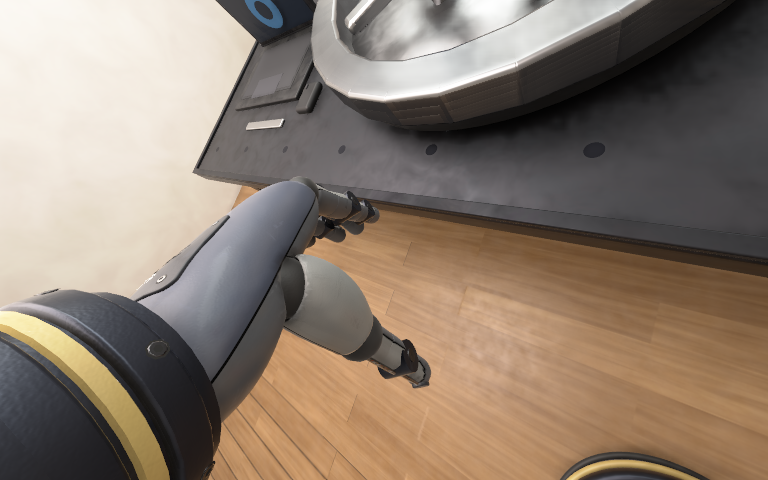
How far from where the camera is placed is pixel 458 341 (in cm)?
124.0

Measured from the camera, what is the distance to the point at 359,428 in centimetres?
136.6

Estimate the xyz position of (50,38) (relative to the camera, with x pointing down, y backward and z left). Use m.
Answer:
(-1.298, -1.796, 2.148)

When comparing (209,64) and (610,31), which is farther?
(209,64)

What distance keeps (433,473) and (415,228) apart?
109.6cm

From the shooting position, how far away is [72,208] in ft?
6.61

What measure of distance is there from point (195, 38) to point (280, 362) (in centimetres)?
271.9

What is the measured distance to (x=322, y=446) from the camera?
1.45 meters

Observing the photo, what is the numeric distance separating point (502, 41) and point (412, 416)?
1.37m

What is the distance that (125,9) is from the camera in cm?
202.0

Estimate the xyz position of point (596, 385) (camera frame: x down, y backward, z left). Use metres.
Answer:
(0.496, -0.950, -0.724)

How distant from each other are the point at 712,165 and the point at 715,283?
870mm

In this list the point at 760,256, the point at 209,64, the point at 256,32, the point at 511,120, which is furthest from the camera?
the point at 209,64

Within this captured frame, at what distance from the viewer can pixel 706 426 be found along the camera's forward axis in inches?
31.40

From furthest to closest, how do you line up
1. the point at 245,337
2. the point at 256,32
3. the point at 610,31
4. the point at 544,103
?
the point at 256,32
the point at 544,103
the point at 610,31
the point at 245,337

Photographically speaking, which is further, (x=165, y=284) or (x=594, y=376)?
(x=594, y=376)

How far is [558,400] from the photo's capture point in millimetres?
992

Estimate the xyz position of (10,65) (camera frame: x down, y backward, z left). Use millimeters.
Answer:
(-1066, -1703, 2281)

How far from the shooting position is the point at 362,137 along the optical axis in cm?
71.5

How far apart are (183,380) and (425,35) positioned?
74.6 cm

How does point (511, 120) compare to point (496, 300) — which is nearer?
point (511, 120)

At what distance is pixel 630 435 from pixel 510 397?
1.141 feet

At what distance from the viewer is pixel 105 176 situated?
6.927ft
